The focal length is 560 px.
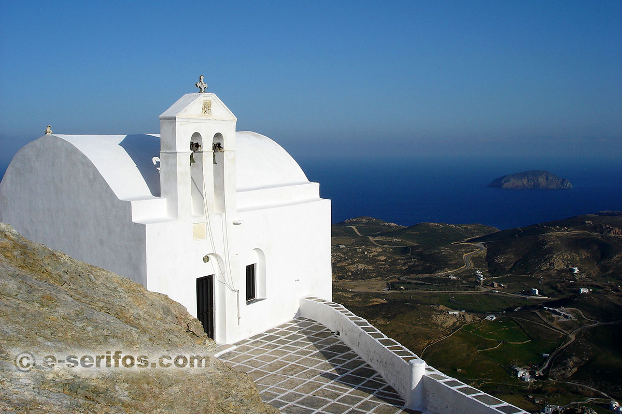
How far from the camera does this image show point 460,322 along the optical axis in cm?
2961

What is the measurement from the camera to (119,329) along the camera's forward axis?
4.64 metres

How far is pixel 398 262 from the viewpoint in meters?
45.9

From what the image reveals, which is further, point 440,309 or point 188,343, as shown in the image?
point 440,309

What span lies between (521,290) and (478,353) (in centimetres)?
1398

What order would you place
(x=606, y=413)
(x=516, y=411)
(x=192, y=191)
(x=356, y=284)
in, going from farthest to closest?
(x=356, y=284), (x=606, y=413), (x=192, y=191), (x=516, y=411)

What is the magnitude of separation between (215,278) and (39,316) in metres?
6.98

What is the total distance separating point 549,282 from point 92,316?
4010cm

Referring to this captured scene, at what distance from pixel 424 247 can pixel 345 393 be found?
138 feet

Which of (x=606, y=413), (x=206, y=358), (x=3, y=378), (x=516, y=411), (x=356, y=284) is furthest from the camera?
(x=356, y=284)

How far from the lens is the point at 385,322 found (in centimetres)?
2809

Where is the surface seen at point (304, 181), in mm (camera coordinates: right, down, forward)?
(-183, -670, 14578)

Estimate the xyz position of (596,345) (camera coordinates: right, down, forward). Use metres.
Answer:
(13.93, 6.77, 27.25)

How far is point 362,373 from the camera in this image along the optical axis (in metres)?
9.82

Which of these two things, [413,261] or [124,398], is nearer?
[124,398]

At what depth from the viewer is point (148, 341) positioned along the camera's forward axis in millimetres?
4688

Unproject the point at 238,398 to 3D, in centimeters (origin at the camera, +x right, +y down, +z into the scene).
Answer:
(-60, 158, 459)

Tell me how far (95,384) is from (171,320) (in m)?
1.87

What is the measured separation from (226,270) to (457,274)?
3389cm

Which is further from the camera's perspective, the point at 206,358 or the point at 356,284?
the point at 356,284

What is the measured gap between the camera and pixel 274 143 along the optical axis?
14.9 m

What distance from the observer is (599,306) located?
3259 centimetres

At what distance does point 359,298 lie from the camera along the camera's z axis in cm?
3441
